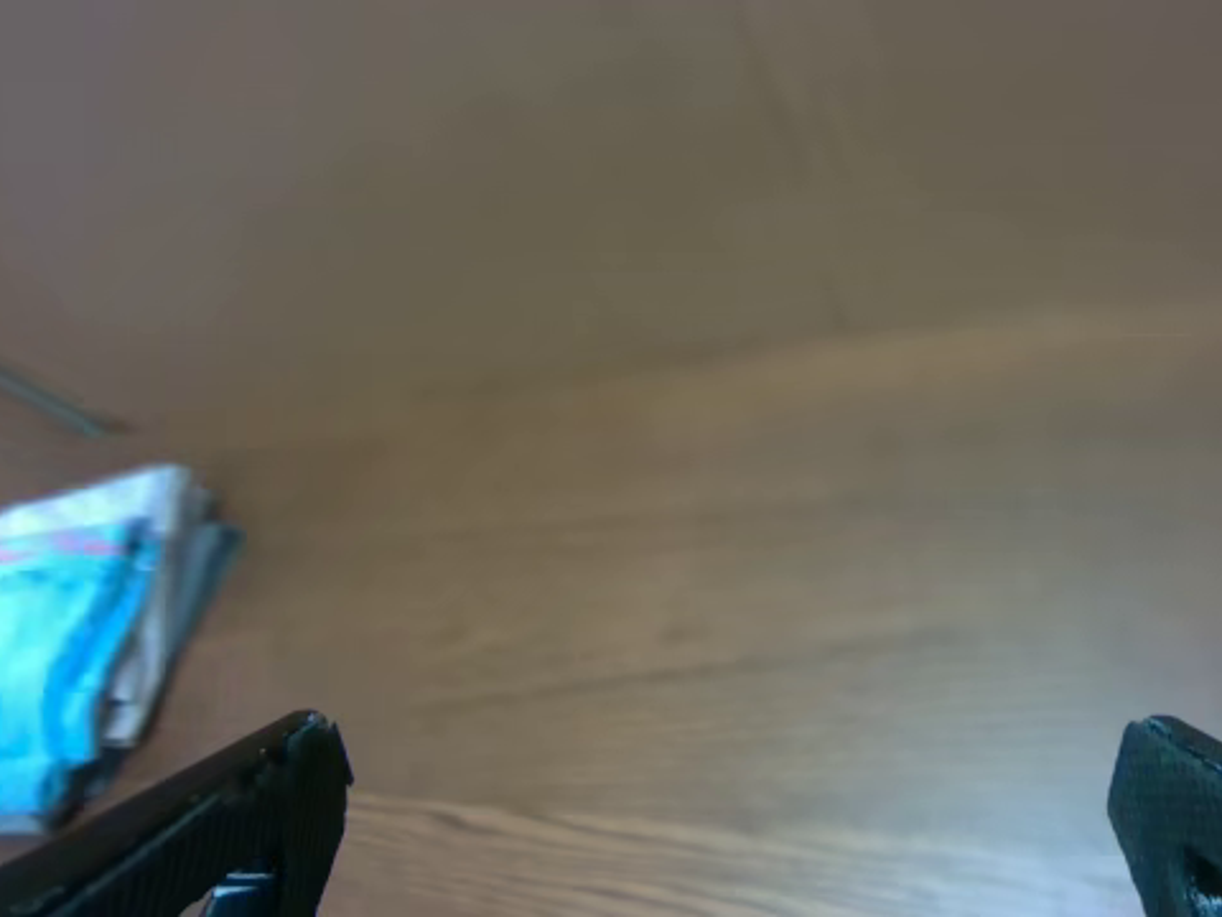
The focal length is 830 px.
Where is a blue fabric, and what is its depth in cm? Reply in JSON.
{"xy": [31, 610], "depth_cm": 64.8}
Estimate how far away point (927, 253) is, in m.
0.584
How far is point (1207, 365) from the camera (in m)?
0.538
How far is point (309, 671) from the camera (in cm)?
63.1
